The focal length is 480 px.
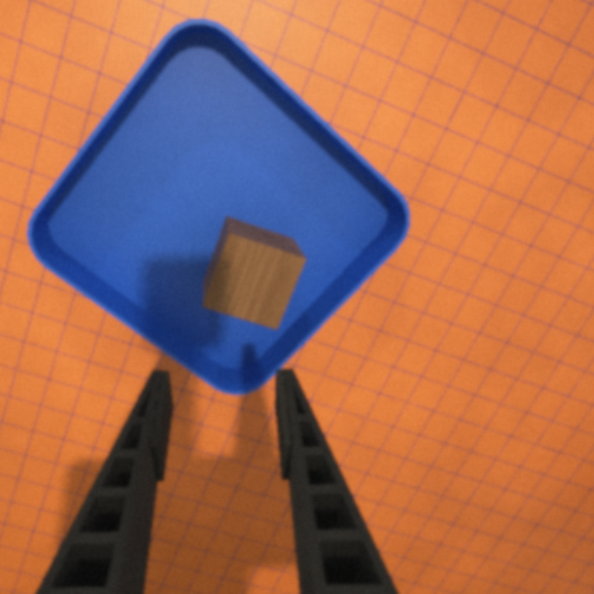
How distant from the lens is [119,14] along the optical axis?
19.7 centimetres

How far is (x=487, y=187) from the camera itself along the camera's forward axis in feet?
0.848

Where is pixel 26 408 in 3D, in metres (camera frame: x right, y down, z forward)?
(-0.156, 0.064, 0.260)

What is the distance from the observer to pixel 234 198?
234mm

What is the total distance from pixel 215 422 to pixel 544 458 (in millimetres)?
209

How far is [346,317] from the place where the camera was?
27.3 centimetres

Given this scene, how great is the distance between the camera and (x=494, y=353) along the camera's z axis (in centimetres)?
29.7

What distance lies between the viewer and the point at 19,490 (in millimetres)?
279

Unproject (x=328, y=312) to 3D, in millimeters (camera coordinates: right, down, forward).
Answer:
(14, 7, 242)

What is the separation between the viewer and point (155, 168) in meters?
0.222

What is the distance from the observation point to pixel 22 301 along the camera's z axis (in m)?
0.237
